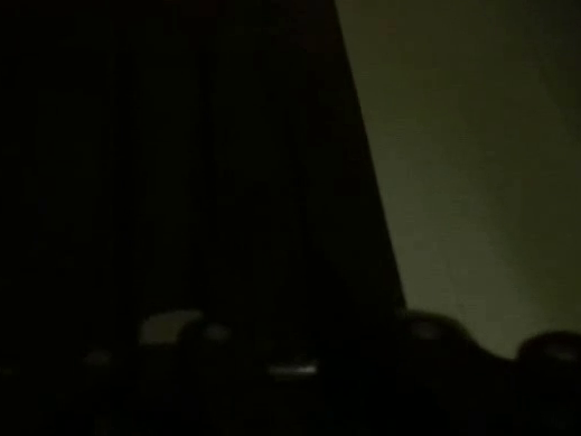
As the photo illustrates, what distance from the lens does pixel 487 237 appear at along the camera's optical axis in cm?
82.2

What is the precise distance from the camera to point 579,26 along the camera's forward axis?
95.9 cm

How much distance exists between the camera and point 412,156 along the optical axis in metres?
0.87

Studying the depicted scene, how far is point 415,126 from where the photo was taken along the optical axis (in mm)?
894

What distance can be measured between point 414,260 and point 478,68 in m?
0.25

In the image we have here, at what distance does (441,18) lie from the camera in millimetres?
975

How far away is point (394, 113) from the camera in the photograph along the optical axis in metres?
0.90

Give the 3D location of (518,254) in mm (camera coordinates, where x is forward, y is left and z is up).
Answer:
(810, -204, -33)

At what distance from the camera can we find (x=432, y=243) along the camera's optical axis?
818mm

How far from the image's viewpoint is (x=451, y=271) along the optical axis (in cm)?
80.1

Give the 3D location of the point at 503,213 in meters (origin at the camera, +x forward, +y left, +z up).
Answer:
(0.835, -0.197, 0.005)

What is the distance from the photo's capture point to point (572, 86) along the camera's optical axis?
0.91m

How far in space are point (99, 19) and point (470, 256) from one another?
2.058ft

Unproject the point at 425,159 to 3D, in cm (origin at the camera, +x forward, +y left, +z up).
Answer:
(87.1, -13.2, 5.9)

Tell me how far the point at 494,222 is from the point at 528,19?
0.891 ft
